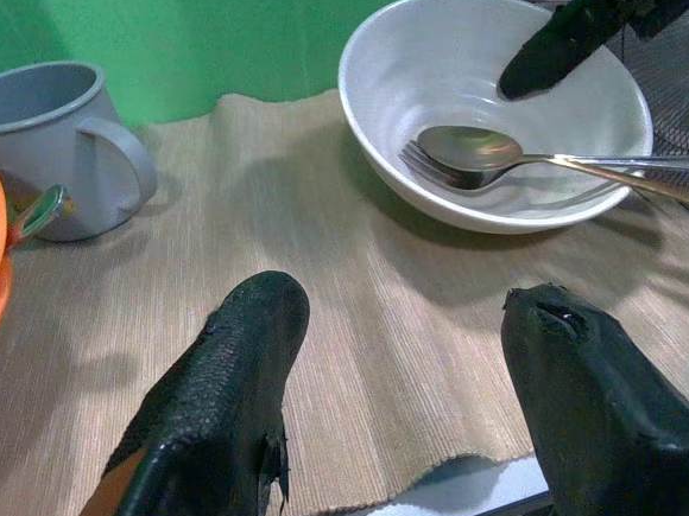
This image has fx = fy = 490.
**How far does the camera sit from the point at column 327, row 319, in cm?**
23.0 centimeters

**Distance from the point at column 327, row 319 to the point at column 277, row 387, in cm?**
14.8 centimeters

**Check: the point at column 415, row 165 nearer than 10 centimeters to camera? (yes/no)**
no

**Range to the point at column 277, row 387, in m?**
0.082 meters

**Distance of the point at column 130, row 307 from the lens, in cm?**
24.6 centimeters

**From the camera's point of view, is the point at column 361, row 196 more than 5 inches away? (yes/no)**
yes

